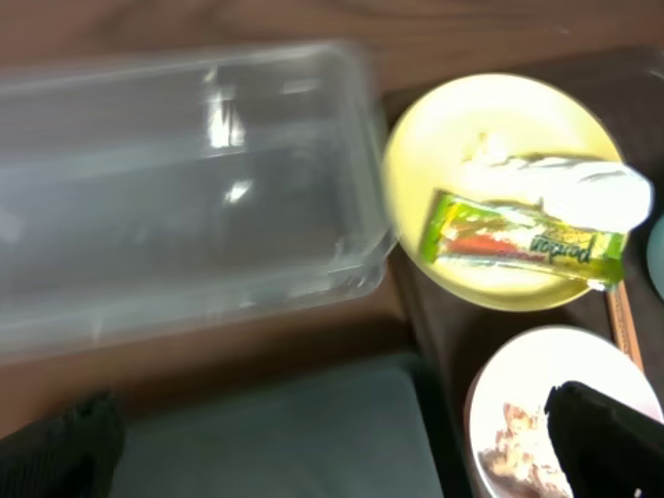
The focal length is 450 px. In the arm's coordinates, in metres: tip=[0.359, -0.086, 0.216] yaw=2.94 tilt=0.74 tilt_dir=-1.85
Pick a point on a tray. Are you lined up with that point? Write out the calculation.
Tray: at (642, 89)
Spot straight below the gripper: (306, 388)
Offset right in the image ≈ 0.279 m
Offset up in the image ≈ 0.245 m
Image right, in the arm's axes = (cos(yaw), sin(yaw)) = (cos(2.94), sin(2.94)) = (-0.980, 0.200)
Image up, in the arm's axes = (-sin(yaw), cos(yaw)) = (-0.200, -0.980)
Move = offset right · image right + offset up · image up = 0.279 · (-0.980, 0.200) + 0.245 · (-0.200, -0.980) = (-0.322, -0.184) m
New position = tip + move = (0.359, -0.086) + (-0.322, -0.184) = (0.037, -0.270) m
Distance to move = √((-0.322)² + (-0.184)²) = 0.371 m
Lined up (within 0.02 m)? 0.371 ≥ 0.02, so no
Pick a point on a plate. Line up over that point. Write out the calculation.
Plate: at (504, 105)
Spot straight below the gripper: (306, 388)
Offset right in the image ≈ 0.151 m
Offset up in the image ≈ 0.217 m
Image right, in the arm's axes = (cos(yaw), sin(yaw)) = (cos(2.94), sin(2.94)) = (-0.980, 0.200)
Image up, in the arm's axes = (-sin(yaw), cos(yaw)) = (-0.200, -0.980)
Move = offset right · image right + offset up · image up = 0.151 · (-0.980, 0.200) + 0.217 · (-0.200, -0.980) = (-0.191, -0.182) m
New position = tip + move = (0.359, -0.086) + (-0.191, -0.182) = (0.168, -0.268) m
Distance to move = √((-0.191)² + (-0.182)²) = 0.264 m
Already lined up (within 0.02 m)? 0.264 ≥ 0.02, so no
